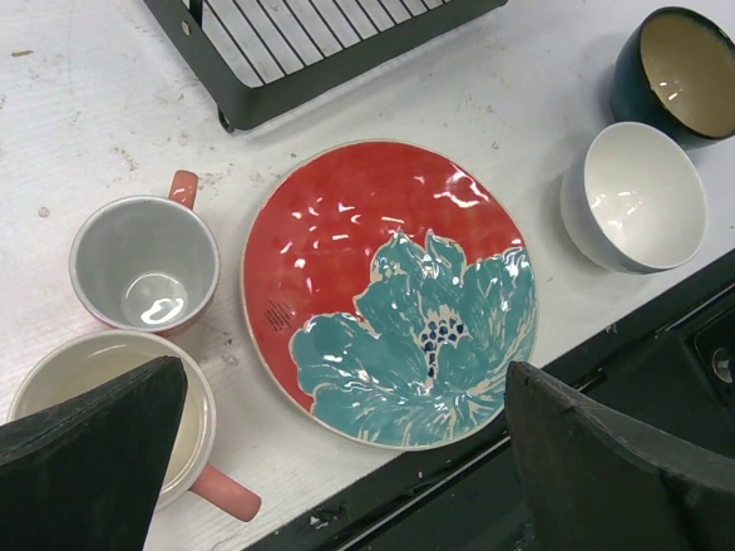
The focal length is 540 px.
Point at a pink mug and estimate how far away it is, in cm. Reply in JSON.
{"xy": [104, 354], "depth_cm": 23.8}
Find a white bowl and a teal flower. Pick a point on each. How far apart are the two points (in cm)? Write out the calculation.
White bowl: at (632, 191), depth ≈ 44.7 cm
Teal flower: at (403, 363), depth ≈ 37.3 cm
Offset across the image ≈ 23.8 cm
Depth offset = 44.7 - 37.3 = 7.4 cm
Total distance = sqrt(offset across the image^2 + depth offset^2) = sqrt(23.8^2 + 7.4^2) = 24.9 cm
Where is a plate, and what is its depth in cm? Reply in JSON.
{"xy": [389, 275], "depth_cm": 38.5}
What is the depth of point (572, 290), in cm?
44.5
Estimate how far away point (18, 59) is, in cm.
34.6
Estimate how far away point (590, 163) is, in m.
0.426
